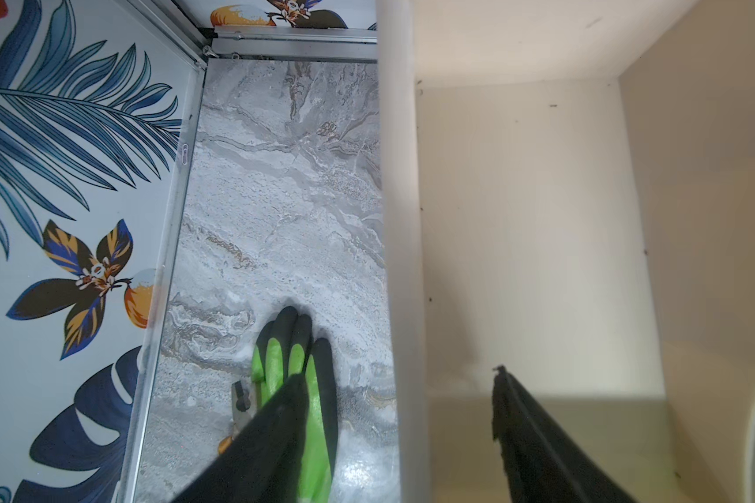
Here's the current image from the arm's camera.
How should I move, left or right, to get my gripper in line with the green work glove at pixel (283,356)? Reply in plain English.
Relative to the end effector, the green work glove at pixel (283,356) falls on the left.
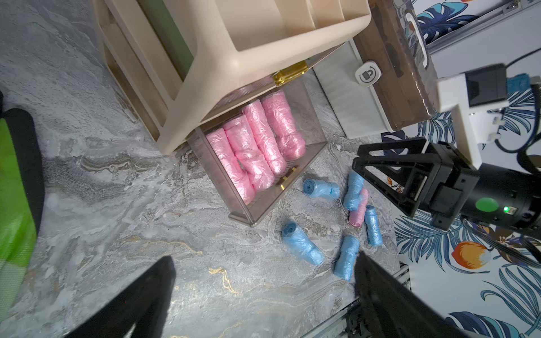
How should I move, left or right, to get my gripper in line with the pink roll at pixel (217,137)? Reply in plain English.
Relative to the end effector, the pink roll at pixel (217,137) falls on the left.
